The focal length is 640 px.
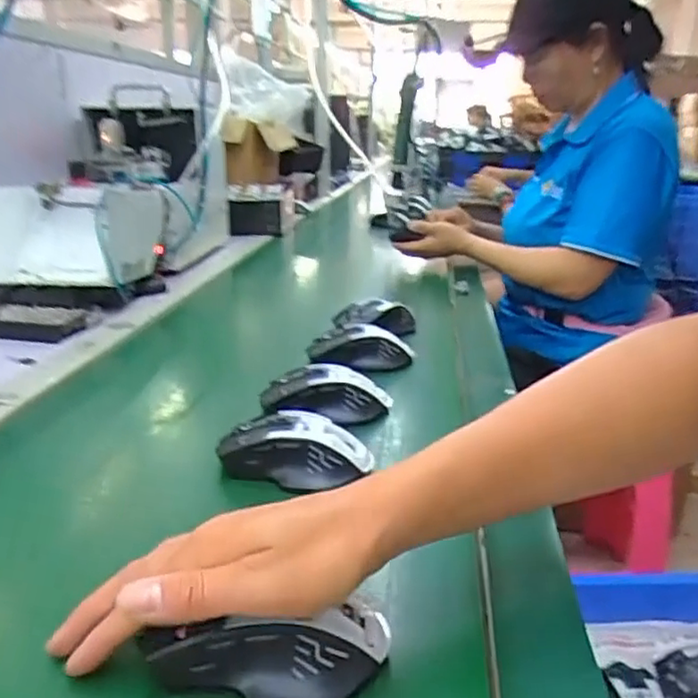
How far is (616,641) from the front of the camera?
825mm

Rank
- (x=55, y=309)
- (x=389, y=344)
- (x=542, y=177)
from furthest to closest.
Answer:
(x=542, y=177), (x=55, y=309), (x=389, y=344)

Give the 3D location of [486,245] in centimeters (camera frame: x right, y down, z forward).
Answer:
(23.9, -18.1, 111.0)

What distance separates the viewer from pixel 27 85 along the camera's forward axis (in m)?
1.072

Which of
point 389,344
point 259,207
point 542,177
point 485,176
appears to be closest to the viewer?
point 389,344

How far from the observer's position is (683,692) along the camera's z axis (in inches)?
28.57

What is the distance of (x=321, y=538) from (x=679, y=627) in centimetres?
77.7

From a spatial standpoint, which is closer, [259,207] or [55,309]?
[55,309]

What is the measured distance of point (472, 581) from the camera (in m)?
0.384

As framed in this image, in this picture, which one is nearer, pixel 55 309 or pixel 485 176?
pixel 55 309

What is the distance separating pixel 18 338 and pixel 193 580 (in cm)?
59.9

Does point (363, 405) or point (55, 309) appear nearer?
point (363, 405)

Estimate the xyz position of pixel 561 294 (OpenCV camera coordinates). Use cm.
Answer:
(35.4, -9.1, 105.7)

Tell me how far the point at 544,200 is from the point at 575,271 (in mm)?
147

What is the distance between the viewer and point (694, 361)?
336 mm

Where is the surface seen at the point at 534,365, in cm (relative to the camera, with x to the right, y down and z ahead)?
(32.4, 2.9, 111.2)

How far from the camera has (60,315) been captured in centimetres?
79.8

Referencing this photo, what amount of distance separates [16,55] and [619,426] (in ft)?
3.527

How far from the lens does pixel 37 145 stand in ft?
3.790

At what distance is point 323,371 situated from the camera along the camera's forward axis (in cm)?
58.2

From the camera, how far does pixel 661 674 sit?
2.467ft

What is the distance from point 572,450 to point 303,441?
198 mm

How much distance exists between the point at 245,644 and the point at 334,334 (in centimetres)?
45.2
